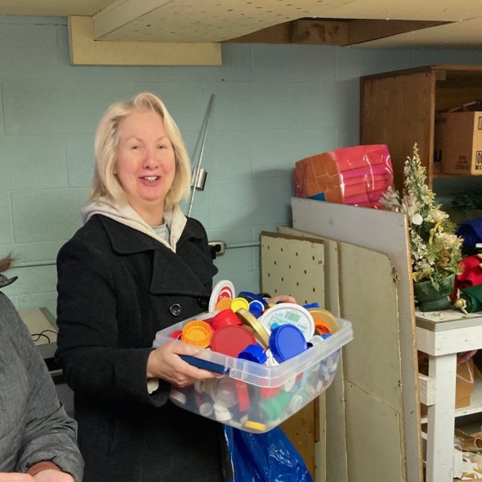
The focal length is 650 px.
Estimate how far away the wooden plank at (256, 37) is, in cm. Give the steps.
Opposite edges: (225, 41), (290, 25)
Real span ≈ 26.6 cm
Span in pixels = √((290 - 225)² + (41 - 25)²) = 67 px
Depth = focal length × real span / span in pixels = 650 × 26.6 / 67 = 258.1 cm
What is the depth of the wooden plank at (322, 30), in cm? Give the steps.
Opposite edges: (288, 30), (349, 33)
Real span ≈ 24.5 cm
Span in pixels = √((349 - 288)² + (33 - 30)²) = 61 px
Depth = focal length × real span / span in pixels = 650 × 24.5 / 61 = 261.1 cm
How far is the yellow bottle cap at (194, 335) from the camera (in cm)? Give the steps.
Opposite edges: (180, 334), (212, 334)
Real span ≈ 6.6 cm
Span in pixels = 212 - 180 = 32 px
Depth = focal length × real span / span in pixels = 650 × 6.6 / 32 = 134.1 cm
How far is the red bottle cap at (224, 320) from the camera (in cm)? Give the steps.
Opposite edges: (210, 324), (239, 318)
Real span ≈ 6.1 cm
Span in pixels = √((239 - 210)² + (324 - 318)²) = 30 px
Depth = focal length × real span / span in pixels = 650 × 6.1 / 30 = 132.2 cm
